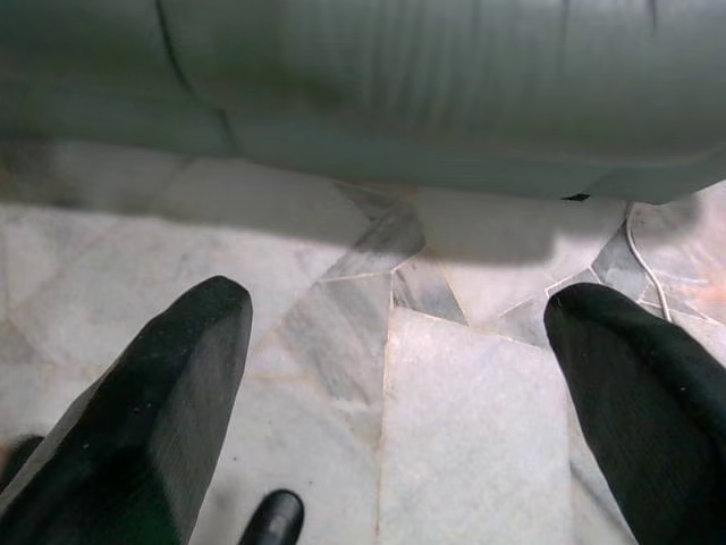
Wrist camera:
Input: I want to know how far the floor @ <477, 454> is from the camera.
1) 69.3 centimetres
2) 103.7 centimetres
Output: 1
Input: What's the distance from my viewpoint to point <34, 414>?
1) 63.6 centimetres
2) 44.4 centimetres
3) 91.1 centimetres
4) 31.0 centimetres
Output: 1
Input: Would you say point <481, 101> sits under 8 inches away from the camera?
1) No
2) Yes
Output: 1
